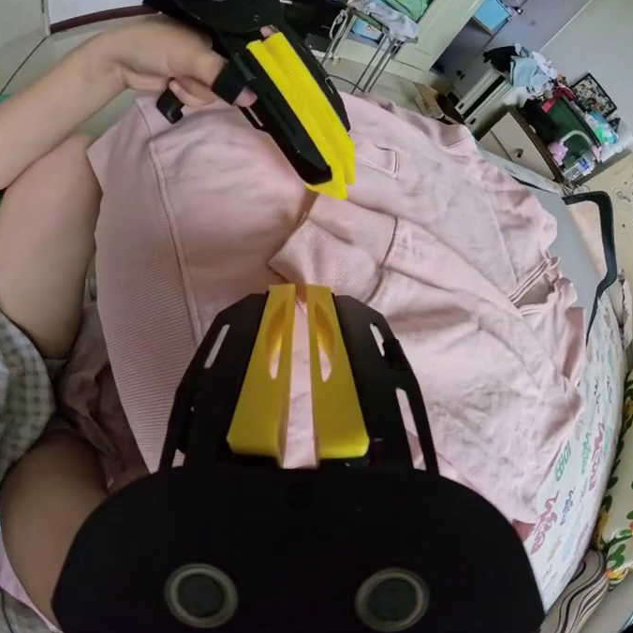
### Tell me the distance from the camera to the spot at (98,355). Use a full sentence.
The image puts the spot at (98,355) at a depth of 34.4 centimetres.

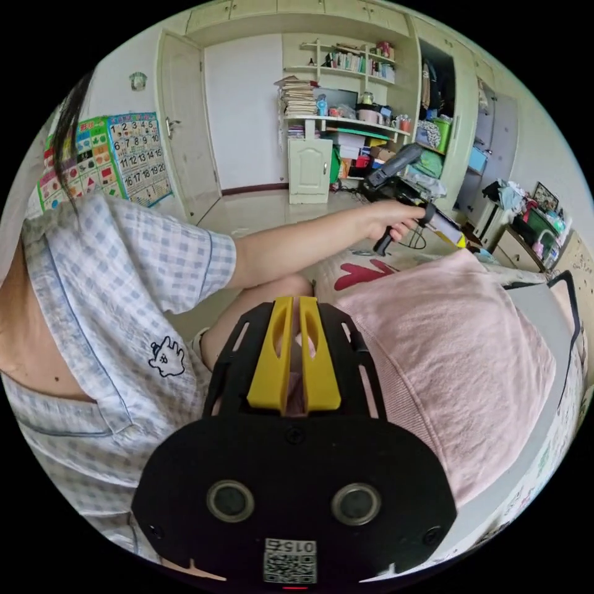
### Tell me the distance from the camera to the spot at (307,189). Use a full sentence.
The image puts the spot at (307,189) at a depth of 161.3 centimetres.

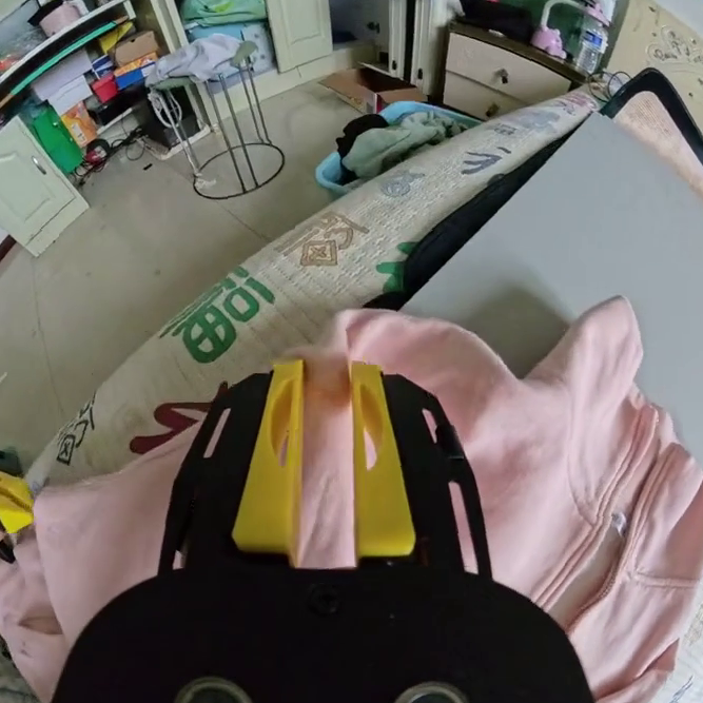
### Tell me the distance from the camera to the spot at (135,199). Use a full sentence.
The image puts the spot at (135,199) at a depth of 107.1 centimetres.

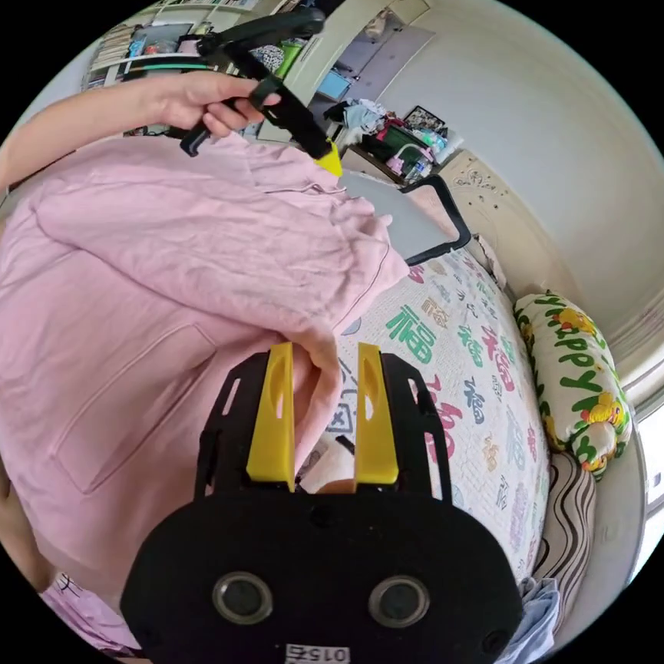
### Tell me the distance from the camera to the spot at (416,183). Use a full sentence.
The image puts the spot at (416,183) at a depth of 113.7 centimetres.

